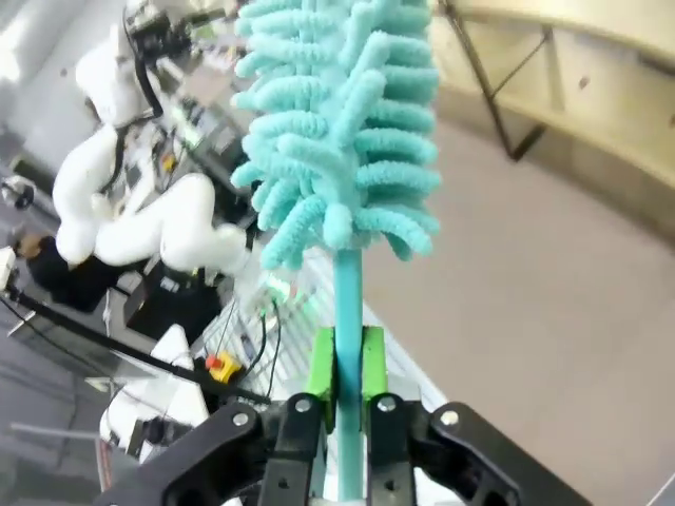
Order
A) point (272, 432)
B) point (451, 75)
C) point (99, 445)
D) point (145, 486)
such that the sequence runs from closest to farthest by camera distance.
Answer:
point (145, 486)
point (272, 432)
point (451, 75)
point (99, 445)

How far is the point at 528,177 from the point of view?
63.5 cm

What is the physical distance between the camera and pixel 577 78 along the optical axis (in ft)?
1.539

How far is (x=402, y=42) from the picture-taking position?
0.313 ft

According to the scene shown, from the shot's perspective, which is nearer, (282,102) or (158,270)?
(282,102)

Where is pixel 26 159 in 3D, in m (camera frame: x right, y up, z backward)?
(-4.963, 1.611, -4.493)

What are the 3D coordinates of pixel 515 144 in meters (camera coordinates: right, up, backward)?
(0.357, 0.231, -0.683)

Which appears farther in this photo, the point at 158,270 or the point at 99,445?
the point at 158,270

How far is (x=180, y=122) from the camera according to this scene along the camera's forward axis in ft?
6.769

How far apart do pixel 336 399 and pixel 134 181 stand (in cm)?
277.5

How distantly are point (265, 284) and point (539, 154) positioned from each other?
732 mm

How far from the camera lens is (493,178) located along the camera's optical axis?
68.2cm

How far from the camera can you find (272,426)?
0.323 feet

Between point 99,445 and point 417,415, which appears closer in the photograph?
point 417,415

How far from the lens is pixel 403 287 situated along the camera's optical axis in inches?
27.30

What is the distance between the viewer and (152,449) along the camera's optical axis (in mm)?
887

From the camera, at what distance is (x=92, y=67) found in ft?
1.899

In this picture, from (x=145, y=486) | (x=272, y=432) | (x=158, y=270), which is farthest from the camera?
(x=158, y=270)

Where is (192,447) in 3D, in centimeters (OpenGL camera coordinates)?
(-3.8, -4.9, -8.6)

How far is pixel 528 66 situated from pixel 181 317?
2.274 m

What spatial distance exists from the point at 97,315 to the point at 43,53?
3.880 meters

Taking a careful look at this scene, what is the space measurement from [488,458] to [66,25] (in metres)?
6.318

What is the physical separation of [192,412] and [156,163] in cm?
192.4
